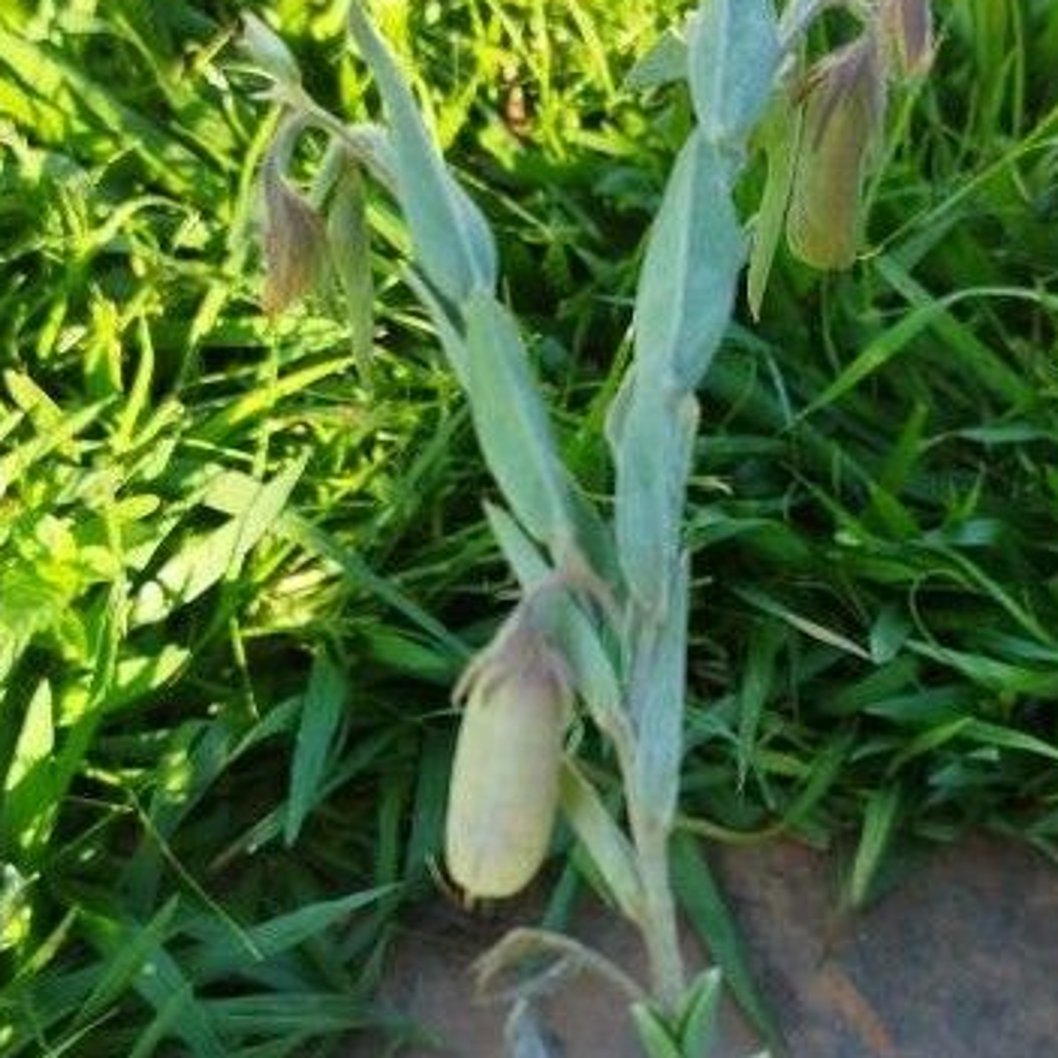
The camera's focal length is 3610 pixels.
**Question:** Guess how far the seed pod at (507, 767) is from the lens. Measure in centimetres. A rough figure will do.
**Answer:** 42 centimetres

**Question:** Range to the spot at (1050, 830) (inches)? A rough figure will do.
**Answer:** 30 inches

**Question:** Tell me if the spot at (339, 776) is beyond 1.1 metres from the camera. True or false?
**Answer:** false

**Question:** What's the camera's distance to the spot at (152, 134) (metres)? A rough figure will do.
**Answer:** 0.84 metres

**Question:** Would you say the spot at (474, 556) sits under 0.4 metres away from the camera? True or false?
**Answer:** false

